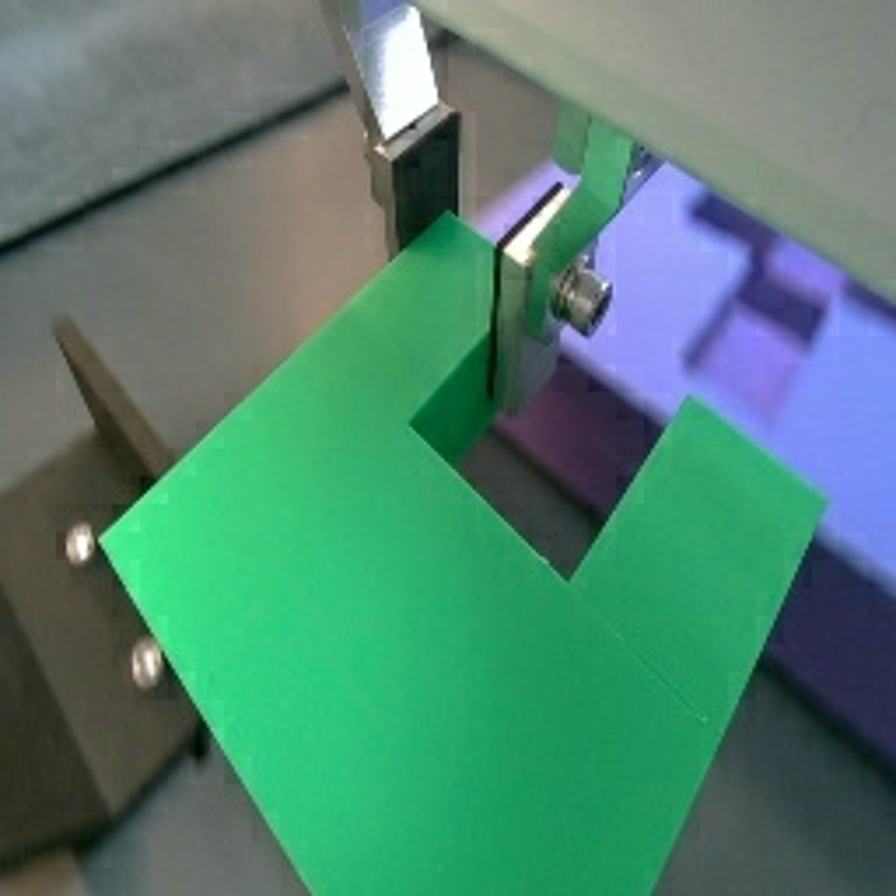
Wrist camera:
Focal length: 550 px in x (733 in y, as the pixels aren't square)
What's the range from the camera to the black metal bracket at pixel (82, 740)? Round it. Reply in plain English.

Close to 7 inches.

